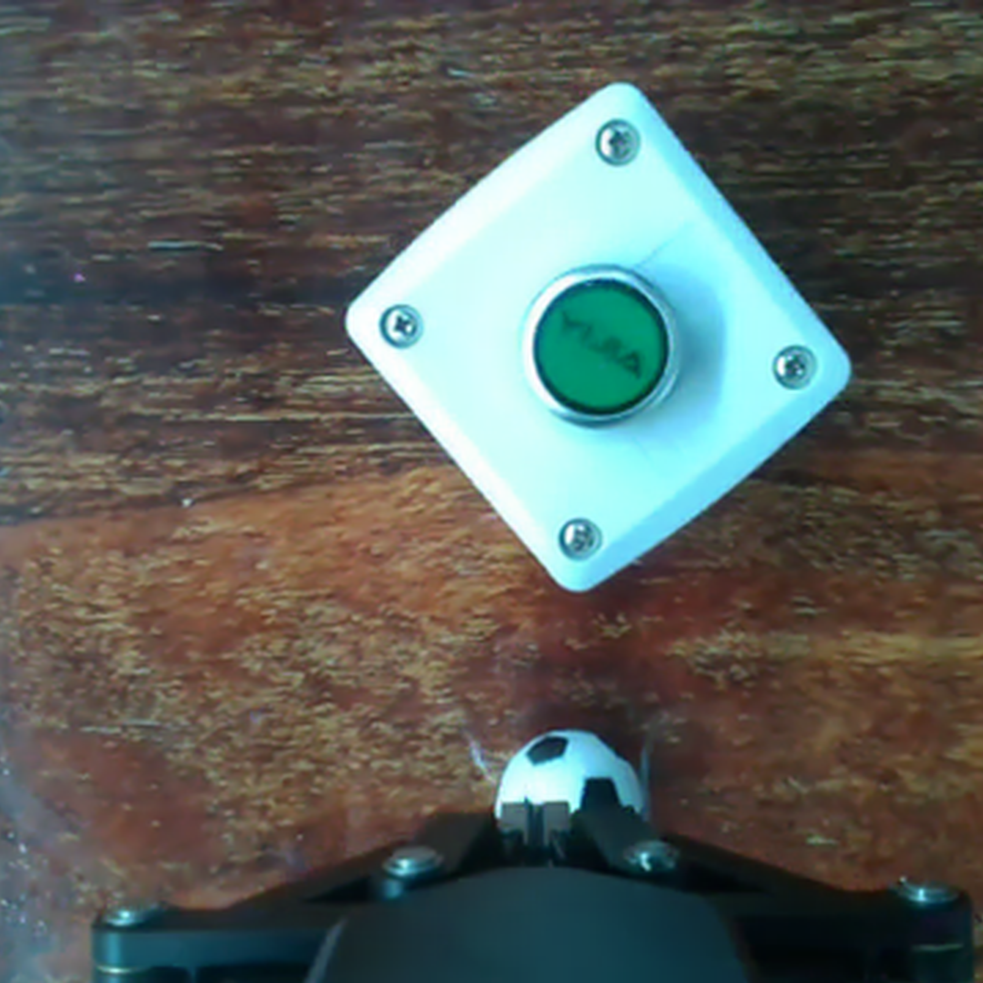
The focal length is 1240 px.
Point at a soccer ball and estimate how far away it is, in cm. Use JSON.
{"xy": [561, 759], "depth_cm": 29.1}
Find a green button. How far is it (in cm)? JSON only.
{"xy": [597, 347], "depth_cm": 21.8}
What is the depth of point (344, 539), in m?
0.310
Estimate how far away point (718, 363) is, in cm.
22.9
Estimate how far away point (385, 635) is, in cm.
31.4
